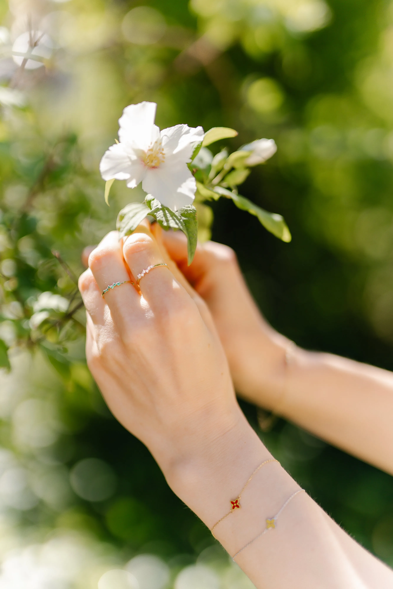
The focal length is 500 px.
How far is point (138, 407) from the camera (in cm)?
29.6
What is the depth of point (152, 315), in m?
0.276
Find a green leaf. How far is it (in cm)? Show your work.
Location: (260, 213)
Edges: (216, 186), (291, 238)
Apparent size = sqrt((291 - 216)^2 + (238 - 186)^2) = 91 px
True size ≈ 5.2 cm
Distance from the camera = focal length * true size / apparent size = 500 * 5.2 / 91 = 28.6 cm
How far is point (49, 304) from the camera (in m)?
0.291
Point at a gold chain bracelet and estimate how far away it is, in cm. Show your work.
Location: (238, 498)
Edges: (211, 533), (270, 458)
Apparent size = sqrt((270 - 211)^2 + (533 - 458)^2) = 95 px
True size ≈ 5.2 cm
Distance from the camera = focal length * true size / apparent size = 500 * 5.2 / 95 = 27.4 cm
